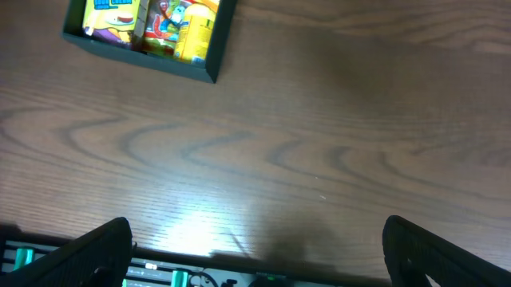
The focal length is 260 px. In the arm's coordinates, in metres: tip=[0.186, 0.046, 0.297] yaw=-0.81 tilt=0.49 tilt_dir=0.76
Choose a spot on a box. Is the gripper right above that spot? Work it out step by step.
Box: pixel (204, 74)
Spot straight below the gripper: (253, 176)
Offset right in the image ≈ -0.071 m
Offset up in the image ≈ 0.148 m
Image right, in the arm's axes = (cos(yaw), sin(yaw)) = (cos(-0.81), sin(-0.81)) = (0.689, -0.724)
Image up, in the arm's axes = (-sin(yaw), cos(yaw)) = (0.724, 0.689)
Move = offset right · image right + offset up · image up = -0.071 · (0.689, -0.724) + 0.148 · (0.724, 0.689) = (0.058, 0.153) m
New position = tip + move = (0.186, 0.046) + (0.058, 0.153) = (0.244, 0.199) m
Length of the move = √(0.058² + 0.153²) = 0.164 m
Lined up (within 0.02 m)? 0.164 ≥ 0.02, so no
